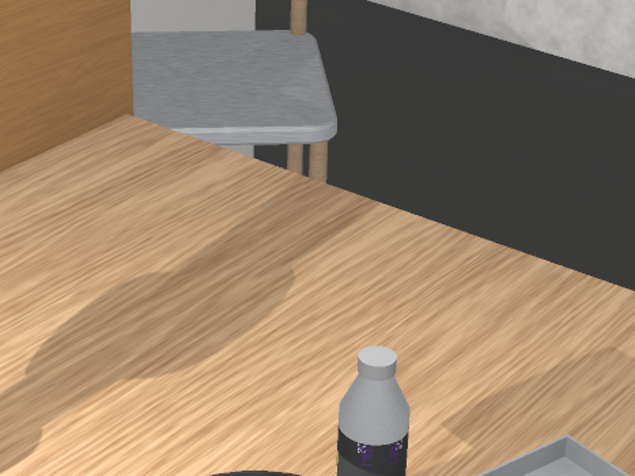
**Question:** Roughly how far is the spot at (36, 153) from the spot at (367, 389) in the actual scene? Use feet.
**Answer:** 2.6

**Question:** Looking at this photo, what's the depth of the spot at (275, 301)? Use feet.
**Answer:** 5.3

**Question:** please estimate depth for the bottle seen at (374, 433)
Use feet.
**Answer:** 4.0

**Question:** Compute the norm of the vector from the spot at (176, 191) to the bottle seen at (374, 433). Use feet.
**Answer:** 2.2

**Question:** In terms of distance to the camera, which is greater: the spot at (347, 376) or the spot at (176, 191)?
**Answer:** spot at (176, 191)

**Question:** Give the depth of the spot at (358, 403) relative to the camera. Use feet.
**Answer:** 4.0

**Question:** Estimate depth: the spot at (36, 153). Use feet.
**Answer:** 6.2

**Question:** What's the camera depth reading for the spot at (569, 465)? Use feet.
**Answer:** 4.5

